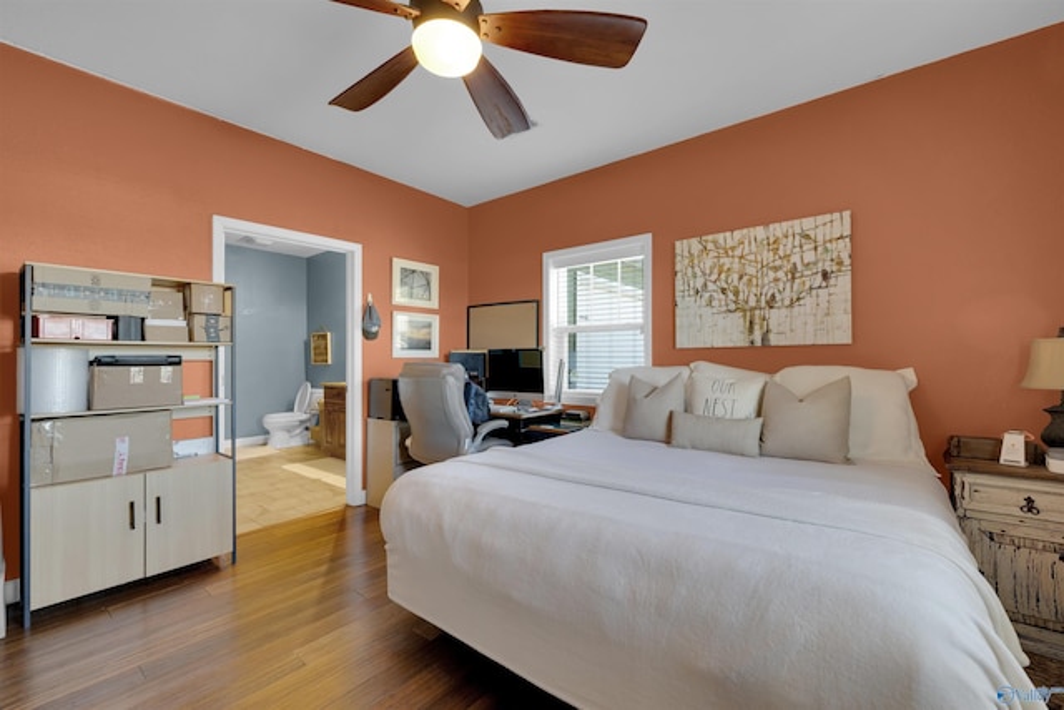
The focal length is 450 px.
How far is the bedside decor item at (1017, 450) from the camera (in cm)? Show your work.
Endpoints: (1018, 430), (1012, 466)
Actual size ≈ 16.4 cm
Size in the image = √((1018 - 1012)² + (466 - 430)²) = 36 px
Depth = focal length · actual size / size in the image = 450 · 16.4 / 36 = 205.0 cm
